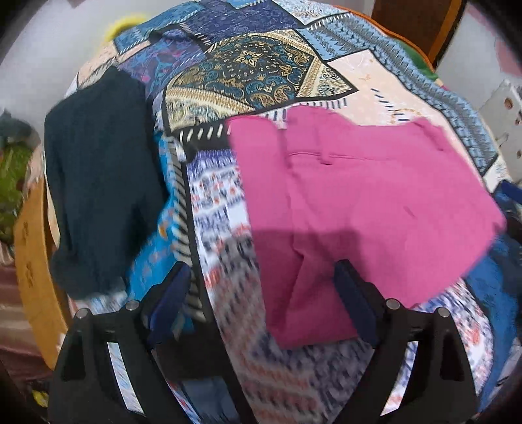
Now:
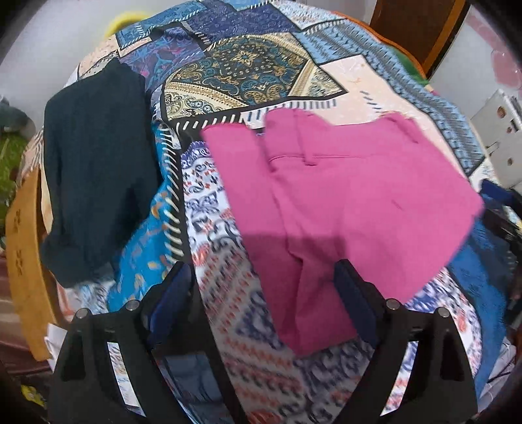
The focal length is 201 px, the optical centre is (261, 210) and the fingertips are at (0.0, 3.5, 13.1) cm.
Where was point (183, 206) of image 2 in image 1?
[192, 222]
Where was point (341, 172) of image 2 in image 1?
[356, 173]
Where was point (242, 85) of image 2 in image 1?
[247, 87]
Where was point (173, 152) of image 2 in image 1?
[178, 165]
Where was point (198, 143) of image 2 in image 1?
[205, 153]
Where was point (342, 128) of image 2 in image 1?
[365, 129]
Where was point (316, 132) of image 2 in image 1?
[338, 131]
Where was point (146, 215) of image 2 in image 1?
[154, 230]
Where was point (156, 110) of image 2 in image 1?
[158, 119]
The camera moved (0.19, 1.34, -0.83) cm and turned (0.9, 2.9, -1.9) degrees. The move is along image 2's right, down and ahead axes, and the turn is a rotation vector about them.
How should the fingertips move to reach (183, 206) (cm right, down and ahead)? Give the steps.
Match in image 1: (192, 222)
Lens distortion: small
With the camera's turn undone = (192, 222) rotated by (-0.9, -2.9, 1.9) degrees = (180, 223)
Disparity in y = 223 - 206 = 17 px
Pixels from centre = 223 - 210 = 13 px
Depth = (focal length · move down - pixels from centre · move ahead) / disparity = (201 · 1.34 - 13 · (-0.83)) / 17 = (269.34 - (-10.79)) / 17 = 280.13 / 17 = 16.5 cm
Right of the camera ≈ -6.7 cm
Down from the camera ≈ -0.3 cm
From the fingertips = (right, down, depth) - fingertips = (-6.7, -0.3, 16.5) - (0.0, 3.5, 13.1) = (-6.7, -3.8, 3.4) cm
Between the fingers? no
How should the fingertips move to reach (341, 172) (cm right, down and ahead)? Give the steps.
Match in image 1: (356, 173)
Lens distortion: small
With the camera's turn undone = (356, 173) rotated by (-0.9, -2.9, 1.9) degrees = (345, 180)
Disparity in y = 180 - 172 = 8 px, too small to triangulate
Depth ≈ 13.6 cm
Right of the camera ≈ 5.8 cm
Down from the camera ≈ -2.7 cm
From the fingertips = (right, down, depth) - fingertips = (5.8, -2.7, 13.6) - (0.0, 3.5, 13.1) = (5.8, -6.2, 0.5) cm
Between the fingers? no
